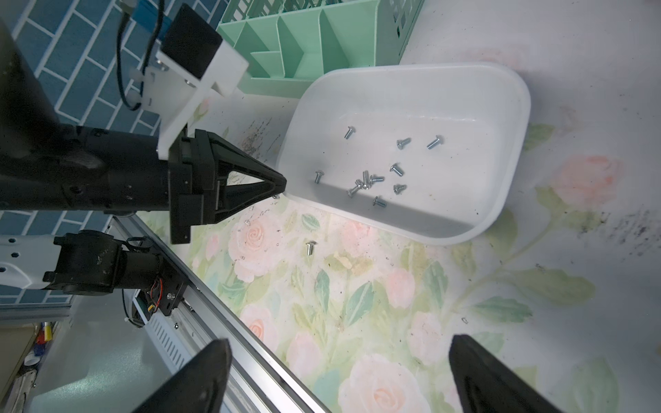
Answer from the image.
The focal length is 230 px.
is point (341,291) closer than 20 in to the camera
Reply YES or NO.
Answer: YES
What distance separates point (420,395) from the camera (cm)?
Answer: Maybe 22.4 cm.
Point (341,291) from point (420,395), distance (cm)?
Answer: Somewhere around 12.2 cm.
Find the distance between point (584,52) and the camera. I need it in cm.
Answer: It's 23.5 cm away.
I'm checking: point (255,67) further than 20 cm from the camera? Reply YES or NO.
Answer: YES
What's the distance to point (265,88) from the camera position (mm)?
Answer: I'd estimate 434 mm.
